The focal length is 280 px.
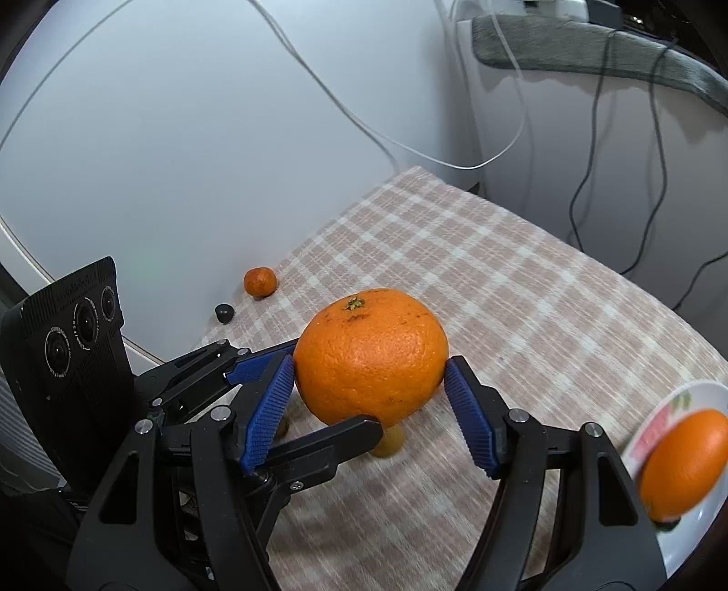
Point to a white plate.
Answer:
[683,399]

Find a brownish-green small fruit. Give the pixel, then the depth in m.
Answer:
[388, 446], 0.160 m

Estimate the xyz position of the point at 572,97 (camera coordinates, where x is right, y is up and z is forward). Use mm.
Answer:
(261, 241, 219)

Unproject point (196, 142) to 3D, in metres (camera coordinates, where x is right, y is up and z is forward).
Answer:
(-0.172, 0.146, 0.216)

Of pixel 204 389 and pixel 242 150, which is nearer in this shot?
pixel 204 389

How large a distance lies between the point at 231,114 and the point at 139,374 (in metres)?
0.353

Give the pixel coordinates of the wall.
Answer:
(182, 159)

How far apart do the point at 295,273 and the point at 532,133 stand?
0.396 m

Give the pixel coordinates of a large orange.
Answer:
(371,353)

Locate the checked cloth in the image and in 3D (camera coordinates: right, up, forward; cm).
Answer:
[523, 318], at (12.1, -2.4, 19.2)

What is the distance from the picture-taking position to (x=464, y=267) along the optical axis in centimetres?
24.1

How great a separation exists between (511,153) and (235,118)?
41.2 cm

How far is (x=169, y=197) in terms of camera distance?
0.228m

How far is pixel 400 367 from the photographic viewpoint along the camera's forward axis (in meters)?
0.101

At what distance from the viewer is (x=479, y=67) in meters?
0.294

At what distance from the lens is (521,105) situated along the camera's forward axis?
0.971 feet

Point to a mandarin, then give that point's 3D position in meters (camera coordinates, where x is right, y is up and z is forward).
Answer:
(260, 282), at (-0.119, 0.006, 0.298)

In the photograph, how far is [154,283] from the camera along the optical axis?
0.262 m

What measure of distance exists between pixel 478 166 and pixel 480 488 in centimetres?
49.2

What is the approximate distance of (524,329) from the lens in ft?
0.612

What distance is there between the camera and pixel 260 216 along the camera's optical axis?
303mm

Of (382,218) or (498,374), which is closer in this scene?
(498,374)

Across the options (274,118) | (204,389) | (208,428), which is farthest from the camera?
(274,118)
